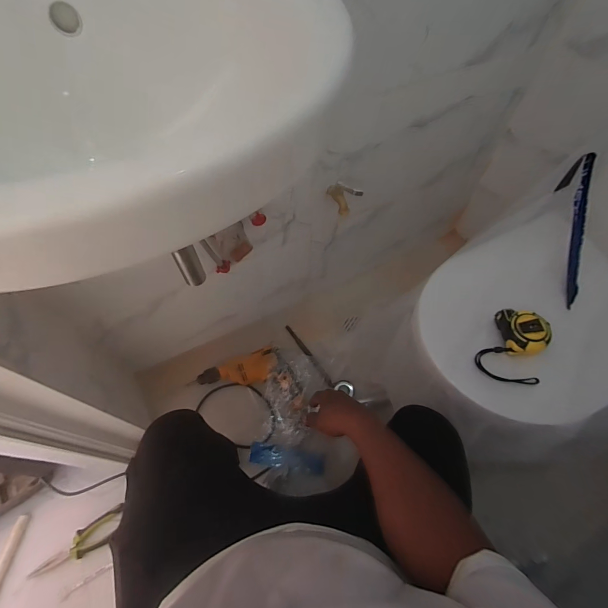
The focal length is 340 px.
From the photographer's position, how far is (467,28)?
613 millimetres

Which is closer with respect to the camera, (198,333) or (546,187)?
(546,187)

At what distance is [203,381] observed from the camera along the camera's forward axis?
0.950 meters

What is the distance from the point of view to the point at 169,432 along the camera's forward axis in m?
0.611

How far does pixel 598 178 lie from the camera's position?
1209 millimetres

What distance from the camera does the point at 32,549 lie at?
0.790 m

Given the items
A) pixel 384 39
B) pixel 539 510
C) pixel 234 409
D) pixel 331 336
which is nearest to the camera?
pixel 384 39

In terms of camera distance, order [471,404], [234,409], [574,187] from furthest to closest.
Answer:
[234,409], [574,187], [471,404]

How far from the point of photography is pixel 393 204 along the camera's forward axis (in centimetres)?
109.1

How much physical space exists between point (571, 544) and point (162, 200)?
968mm

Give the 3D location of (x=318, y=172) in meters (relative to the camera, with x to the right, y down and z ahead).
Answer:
(0.029, -0.281, 0.725)

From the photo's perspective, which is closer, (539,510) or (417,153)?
(539,510)

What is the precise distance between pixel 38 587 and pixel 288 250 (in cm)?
94.4

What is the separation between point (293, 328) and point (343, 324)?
6.26 inches

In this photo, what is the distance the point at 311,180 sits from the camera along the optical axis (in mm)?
732

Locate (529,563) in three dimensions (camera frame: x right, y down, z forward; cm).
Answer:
(51.1, 58.8, 74.8)

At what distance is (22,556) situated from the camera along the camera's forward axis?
0.780 m

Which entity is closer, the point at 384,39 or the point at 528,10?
the point at 384,39

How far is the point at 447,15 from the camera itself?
57.4cm

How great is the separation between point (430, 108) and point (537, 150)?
489 mm

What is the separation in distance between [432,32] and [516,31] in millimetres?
272

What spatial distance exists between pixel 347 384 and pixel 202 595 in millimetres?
677

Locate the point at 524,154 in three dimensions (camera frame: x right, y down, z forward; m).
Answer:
(0.679, -0.461, 1.034)
